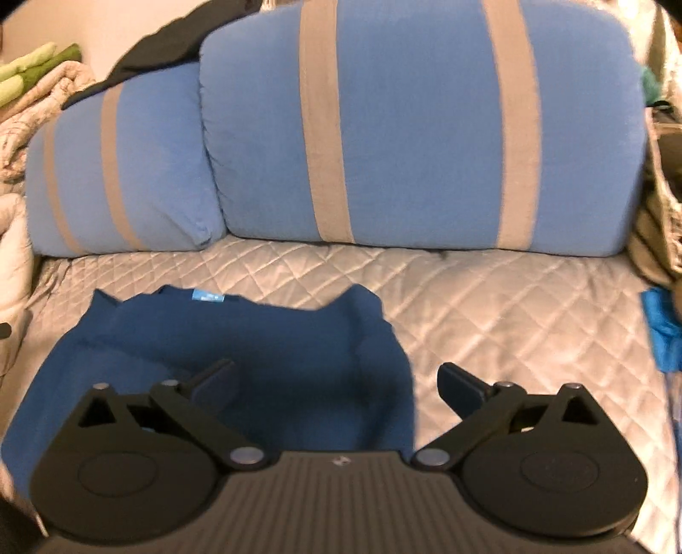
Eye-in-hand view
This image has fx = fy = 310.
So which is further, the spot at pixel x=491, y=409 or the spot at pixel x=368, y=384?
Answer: The spot at pixel x=368, y=384.
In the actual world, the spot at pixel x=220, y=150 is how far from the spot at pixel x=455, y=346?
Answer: 35.7 cm.
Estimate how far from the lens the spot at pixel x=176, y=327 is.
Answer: 34.6 cm.
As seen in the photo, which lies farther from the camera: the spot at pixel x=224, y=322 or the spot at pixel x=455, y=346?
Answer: The spot at pixel x=224, y=322.
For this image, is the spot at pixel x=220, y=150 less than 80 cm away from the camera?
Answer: Yes.
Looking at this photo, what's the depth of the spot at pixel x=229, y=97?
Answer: 32.0 cm.
